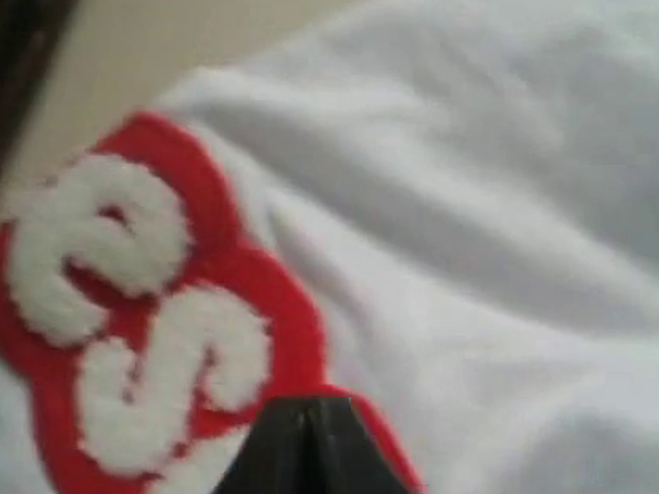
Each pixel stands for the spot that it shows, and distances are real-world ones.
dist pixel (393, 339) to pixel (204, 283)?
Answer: ~0.046 metres
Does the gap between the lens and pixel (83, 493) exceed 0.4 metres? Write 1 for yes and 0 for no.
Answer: 0
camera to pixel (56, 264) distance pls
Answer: The camera is 0.186 metres from pixel (56, 264).
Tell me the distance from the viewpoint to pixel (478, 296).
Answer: It's about 0.198 metres away.
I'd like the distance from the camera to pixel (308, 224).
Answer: 0.199 metres from the camera.
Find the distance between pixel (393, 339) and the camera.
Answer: Close to 0.183 metres.
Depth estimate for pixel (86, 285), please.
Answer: I'd say 0.185 metres.
